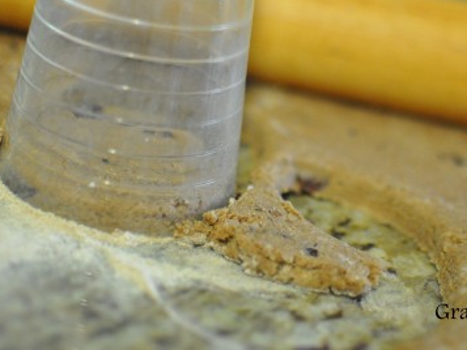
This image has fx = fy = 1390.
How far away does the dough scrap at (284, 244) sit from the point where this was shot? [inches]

about 18.0 in

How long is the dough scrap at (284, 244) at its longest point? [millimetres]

about 67 mm

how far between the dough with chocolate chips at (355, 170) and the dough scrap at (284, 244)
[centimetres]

about 7.4 cm

